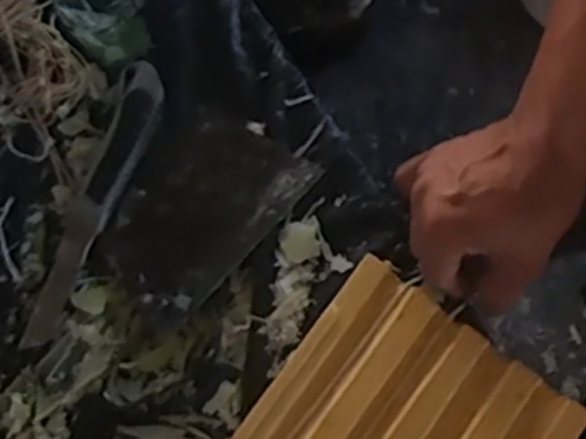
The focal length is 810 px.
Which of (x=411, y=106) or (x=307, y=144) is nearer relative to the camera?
(x=307, y=144)

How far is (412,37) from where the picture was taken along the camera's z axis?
146.1 cm

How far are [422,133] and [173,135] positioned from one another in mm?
907

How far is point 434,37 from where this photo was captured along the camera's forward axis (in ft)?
4.785

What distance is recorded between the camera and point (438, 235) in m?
0.471

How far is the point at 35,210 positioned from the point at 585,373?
39.14 inches

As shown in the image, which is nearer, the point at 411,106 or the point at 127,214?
the point at 127,214

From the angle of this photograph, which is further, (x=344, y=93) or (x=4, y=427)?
(x=344, y=93)

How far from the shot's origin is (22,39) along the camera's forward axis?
58.5cm

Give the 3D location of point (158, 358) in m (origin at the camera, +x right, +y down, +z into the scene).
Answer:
(-0.088, 0.091, 0.532)

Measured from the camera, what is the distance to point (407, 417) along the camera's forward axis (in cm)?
49.7

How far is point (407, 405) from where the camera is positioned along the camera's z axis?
0.498 meters

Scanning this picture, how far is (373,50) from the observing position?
145.3cm

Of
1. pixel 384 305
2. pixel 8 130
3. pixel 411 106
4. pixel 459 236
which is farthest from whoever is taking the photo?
pixel 411 106

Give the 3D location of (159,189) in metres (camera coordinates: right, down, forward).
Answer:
(-0.092, -0.020, 0.556)

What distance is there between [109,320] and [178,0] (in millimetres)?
235

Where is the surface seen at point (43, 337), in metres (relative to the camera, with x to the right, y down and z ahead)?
(-0.165, 0.078, 0.535)

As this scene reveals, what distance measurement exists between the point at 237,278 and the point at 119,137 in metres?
0.127

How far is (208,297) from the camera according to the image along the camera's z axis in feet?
1.743

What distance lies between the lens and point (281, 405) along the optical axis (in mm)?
497

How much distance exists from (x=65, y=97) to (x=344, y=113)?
88.2 centimetres

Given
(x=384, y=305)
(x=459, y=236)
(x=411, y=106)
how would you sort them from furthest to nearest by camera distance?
(x=411, y=106)
(x=384, y=305)
(x=459, y=236)

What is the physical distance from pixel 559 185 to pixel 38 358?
0.345 meters
